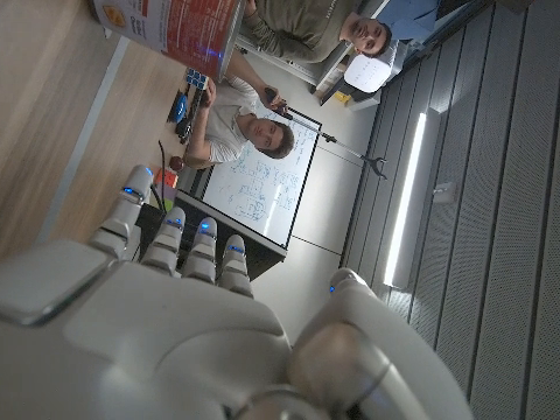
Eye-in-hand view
distance from camera to the can at pixel (166, 19)? Round it. Use a full sentence.
In this image, the depth of the can at pixel (166, 19) is roughly 18 cm.
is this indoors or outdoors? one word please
indoors
How far apart are the can at pixel (166, 19) and the point at (508, 140) in real space, point to point? Round it. Use a full sentence.
A string stretched from the can at pixel (166, 19) to the point at (508, 140) would measure 195 cm.
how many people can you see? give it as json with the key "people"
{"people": 2}
What's the range from the camera to the point at (453, 316)? Round it. Use a full sentence.
The photo places the point at (453, 316) at a depth of 150 cm.
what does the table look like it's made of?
wood, or something wood-look
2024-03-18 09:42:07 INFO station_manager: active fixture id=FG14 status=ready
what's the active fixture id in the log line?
the active fixture id is FG14.
Distance from the point at (371, 127) to the point at (74, 221)? Round it. Use a full sentence.
The distance separating the point at (74, 221) and the point at (371, 127) is roughly 294 cm.
